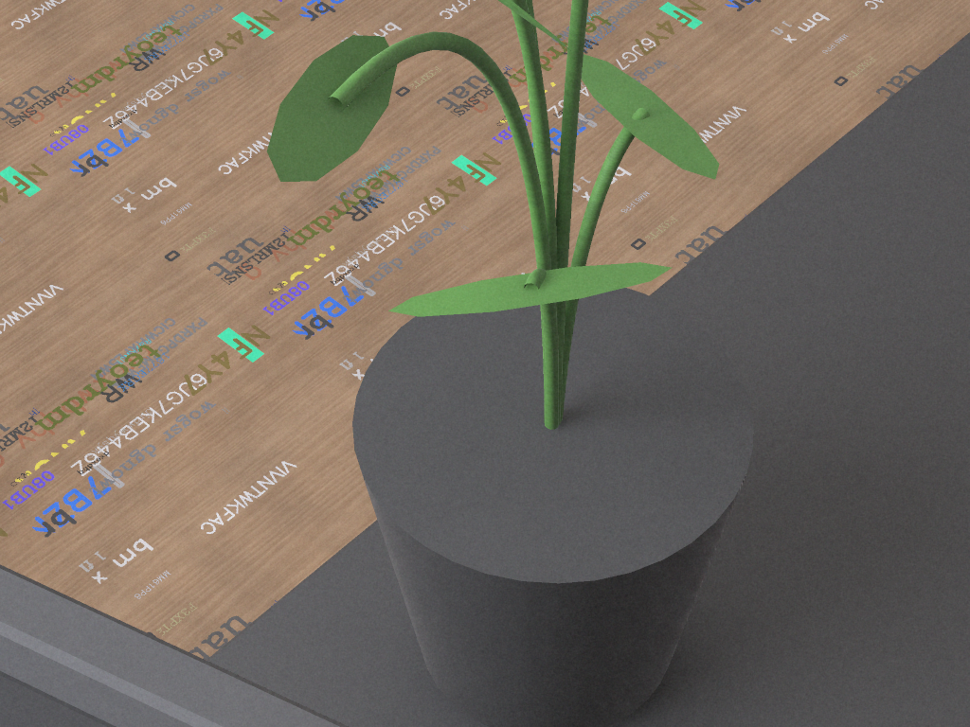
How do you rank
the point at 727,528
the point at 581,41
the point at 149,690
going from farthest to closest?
1. the point at 727,528
2. the point at 581,41
3. the point at 149,690

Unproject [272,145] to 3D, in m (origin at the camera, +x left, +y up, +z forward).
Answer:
(0.042, 0.043, 0.504)

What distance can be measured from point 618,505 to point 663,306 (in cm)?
7.8

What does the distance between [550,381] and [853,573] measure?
0.164 m

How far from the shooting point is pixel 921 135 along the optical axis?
0.963 m

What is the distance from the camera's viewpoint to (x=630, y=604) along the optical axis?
0.718 meters

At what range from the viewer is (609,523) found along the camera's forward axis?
711mm

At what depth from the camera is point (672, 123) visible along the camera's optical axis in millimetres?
688

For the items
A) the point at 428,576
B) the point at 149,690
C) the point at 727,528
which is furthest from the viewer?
the point at 727,528

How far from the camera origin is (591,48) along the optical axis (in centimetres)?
209.3

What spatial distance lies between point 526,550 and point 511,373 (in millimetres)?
65

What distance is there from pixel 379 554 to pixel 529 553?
0.138 metres

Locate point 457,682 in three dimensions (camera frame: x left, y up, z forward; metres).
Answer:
(0.008, -0.096, 0.775)

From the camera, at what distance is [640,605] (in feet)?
2.368

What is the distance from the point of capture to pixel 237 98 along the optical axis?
2.053 m

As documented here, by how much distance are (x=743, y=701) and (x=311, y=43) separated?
4.499 ft

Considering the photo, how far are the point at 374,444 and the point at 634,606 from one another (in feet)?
0.285

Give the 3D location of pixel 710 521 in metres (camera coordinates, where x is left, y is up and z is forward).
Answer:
(-0.063, -0.044, 0.711)

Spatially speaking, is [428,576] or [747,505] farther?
[747,505]

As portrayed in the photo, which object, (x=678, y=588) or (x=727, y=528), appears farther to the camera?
(x=727, y=528)

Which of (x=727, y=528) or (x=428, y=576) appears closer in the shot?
(x=428, y=576)

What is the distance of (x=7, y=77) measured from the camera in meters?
2.070

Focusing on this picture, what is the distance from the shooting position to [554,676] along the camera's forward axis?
2.454 feet
